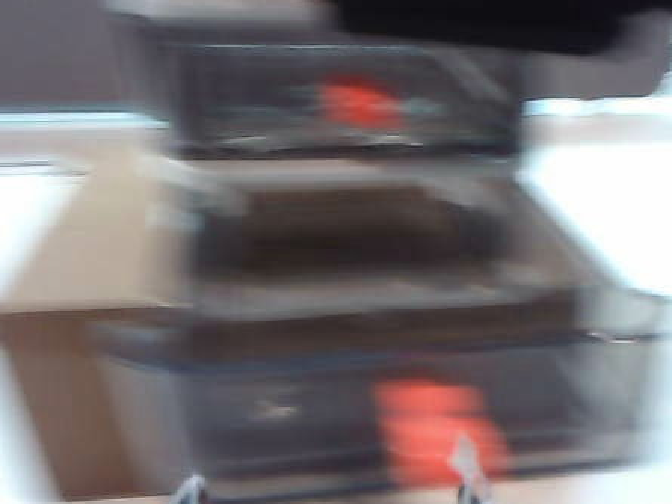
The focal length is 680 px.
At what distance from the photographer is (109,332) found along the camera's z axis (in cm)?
28.0

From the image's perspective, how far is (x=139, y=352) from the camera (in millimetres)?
281

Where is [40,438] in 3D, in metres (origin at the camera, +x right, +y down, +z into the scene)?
(-0.122, 0.077, 0.301)

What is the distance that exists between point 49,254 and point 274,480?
13.3cm

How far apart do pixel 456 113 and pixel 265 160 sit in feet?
0.235

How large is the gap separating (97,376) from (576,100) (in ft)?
2.313

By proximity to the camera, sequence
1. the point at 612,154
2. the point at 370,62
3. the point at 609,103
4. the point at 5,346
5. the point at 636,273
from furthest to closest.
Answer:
the point at 609,103 > the point at 612,154 > the point at 636,273 > the point at 5,346 > the point at 370,62

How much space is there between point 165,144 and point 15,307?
9.0 centimetres

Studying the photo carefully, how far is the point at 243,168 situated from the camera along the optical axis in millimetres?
245

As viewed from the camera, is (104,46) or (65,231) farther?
(104,46)

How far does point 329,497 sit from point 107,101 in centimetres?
56.6

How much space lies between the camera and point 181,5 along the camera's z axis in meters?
0.213

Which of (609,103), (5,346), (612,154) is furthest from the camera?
(609,103)

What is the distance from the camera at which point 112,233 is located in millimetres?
315

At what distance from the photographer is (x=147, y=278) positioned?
0.920 feet

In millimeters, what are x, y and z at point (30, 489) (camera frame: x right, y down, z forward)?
(-130, 102, 311)

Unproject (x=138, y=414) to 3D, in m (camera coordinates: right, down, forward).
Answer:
(-0.082, 0.067, 0.297)

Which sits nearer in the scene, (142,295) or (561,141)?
(142,295)

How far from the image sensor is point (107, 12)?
2.287ft

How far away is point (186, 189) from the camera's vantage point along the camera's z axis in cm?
25.3

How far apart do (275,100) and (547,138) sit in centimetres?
53.9

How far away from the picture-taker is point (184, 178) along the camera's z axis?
0.245m
